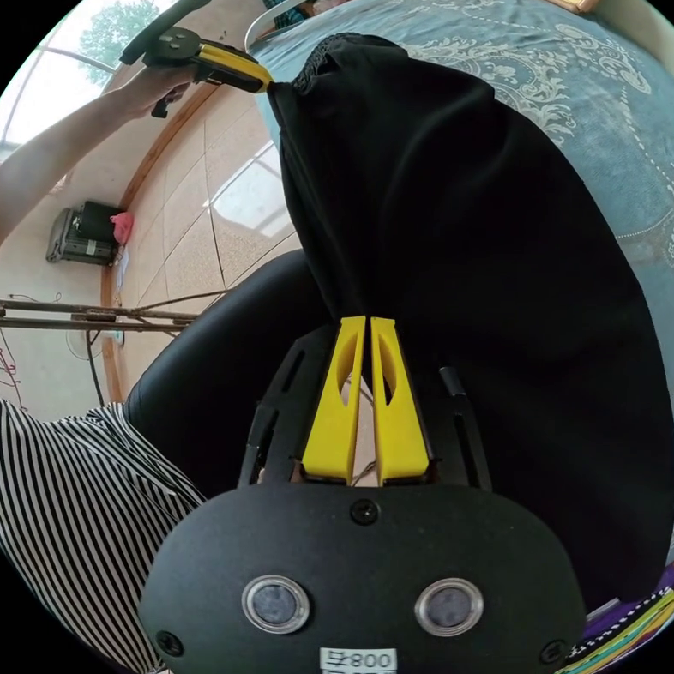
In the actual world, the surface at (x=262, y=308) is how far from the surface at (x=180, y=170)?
211.2cm
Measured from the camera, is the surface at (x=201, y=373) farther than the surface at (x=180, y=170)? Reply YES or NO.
NO
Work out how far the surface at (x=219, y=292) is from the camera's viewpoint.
111.6cm
